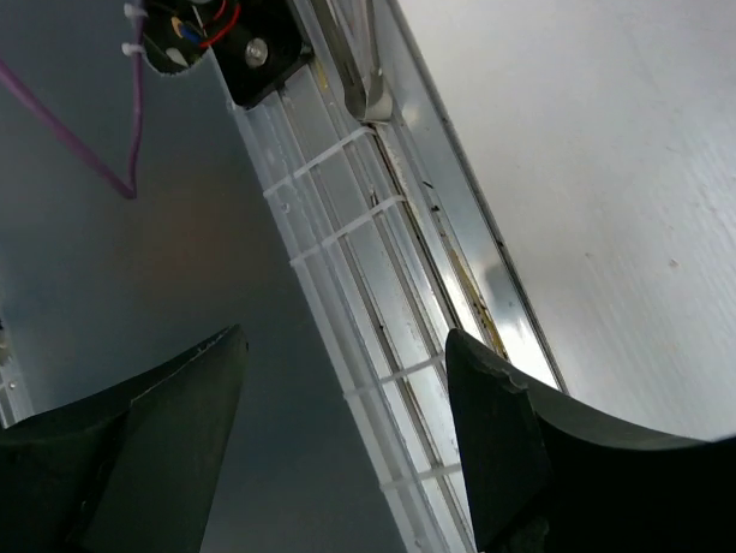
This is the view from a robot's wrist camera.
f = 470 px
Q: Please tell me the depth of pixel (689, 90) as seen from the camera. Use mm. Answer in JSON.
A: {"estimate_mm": 217}
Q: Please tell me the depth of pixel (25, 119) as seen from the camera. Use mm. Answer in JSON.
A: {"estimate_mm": 492}
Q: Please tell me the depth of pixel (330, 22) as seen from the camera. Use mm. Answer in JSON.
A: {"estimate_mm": 306}
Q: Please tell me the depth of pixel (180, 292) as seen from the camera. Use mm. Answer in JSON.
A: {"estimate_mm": 395}
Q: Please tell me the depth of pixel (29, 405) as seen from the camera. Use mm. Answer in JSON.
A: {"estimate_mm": 538}
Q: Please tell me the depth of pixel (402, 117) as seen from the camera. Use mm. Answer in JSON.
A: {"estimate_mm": 289}
